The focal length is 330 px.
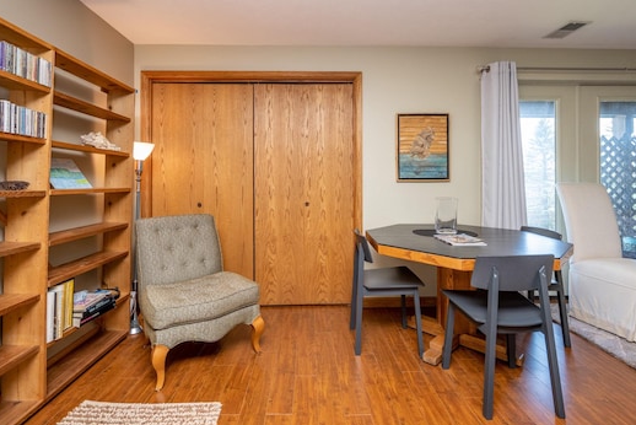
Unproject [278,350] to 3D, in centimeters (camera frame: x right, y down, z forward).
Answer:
(-29, 96, 233)

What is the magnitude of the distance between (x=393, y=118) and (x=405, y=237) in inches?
51.6

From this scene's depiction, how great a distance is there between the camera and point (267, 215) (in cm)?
316

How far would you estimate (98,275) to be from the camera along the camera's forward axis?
2.44 m

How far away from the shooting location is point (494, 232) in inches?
105

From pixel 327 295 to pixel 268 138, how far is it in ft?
5.29

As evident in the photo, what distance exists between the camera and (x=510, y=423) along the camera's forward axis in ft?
5.52

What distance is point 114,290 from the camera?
2.31 meters

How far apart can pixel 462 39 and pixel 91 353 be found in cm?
384

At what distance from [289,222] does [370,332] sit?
120 centimetres

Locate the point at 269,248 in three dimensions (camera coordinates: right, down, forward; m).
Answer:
(-0.48, 0.35, 3.19)

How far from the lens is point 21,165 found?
5.20 ft

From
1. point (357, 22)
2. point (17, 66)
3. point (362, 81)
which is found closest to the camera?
point (17, 66)

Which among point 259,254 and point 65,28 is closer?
point 65,28

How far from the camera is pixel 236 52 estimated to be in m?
3.01

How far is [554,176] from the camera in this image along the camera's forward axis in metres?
3.48

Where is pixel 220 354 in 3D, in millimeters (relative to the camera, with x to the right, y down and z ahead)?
(-672, 962, 2244)

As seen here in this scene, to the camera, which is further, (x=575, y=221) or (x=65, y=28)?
(x=575, y=221)

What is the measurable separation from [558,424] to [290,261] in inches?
83.9

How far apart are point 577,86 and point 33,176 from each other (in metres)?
4.50

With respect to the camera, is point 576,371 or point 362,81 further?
point 362,81

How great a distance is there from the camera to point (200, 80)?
3.04 meters

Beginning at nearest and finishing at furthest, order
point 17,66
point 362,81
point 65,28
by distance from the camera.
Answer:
point 17,66 < point 65,28 < point 362,81
